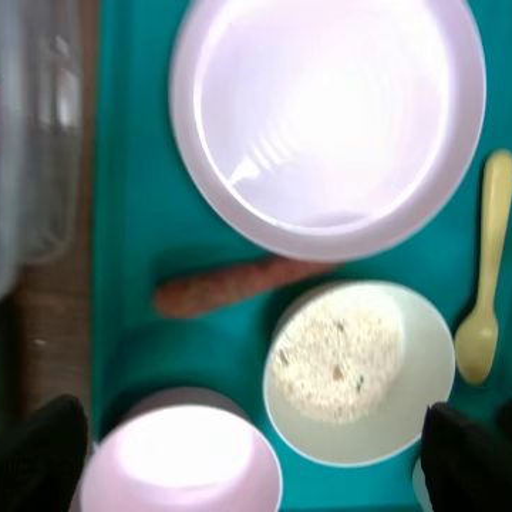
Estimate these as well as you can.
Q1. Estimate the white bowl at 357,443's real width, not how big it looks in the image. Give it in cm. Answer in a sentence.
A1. For the white bowl at 357,443, the width is 12.4 centimeters.

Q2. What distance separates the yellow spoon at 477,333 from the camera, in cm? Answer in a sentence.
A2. Measured from the camera, the yellow spoon at 477,333 is 32.1 centimeters away.

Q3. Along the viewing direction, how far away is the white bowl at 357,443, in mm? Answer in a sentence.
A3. In this image, the depth of the white bowl at 357,443 is roughly 316 millimeters.

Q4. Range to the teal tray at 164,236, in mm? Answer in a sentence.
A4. From the viewpoint of this photo, the teal tray at 164,236 is 289 millimeters away.

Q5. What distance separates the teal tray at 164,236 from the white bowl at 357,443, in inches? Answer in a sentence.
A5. The teal tray at 164,236 and the white bowl at 357,443 are 7.5 inches apart.

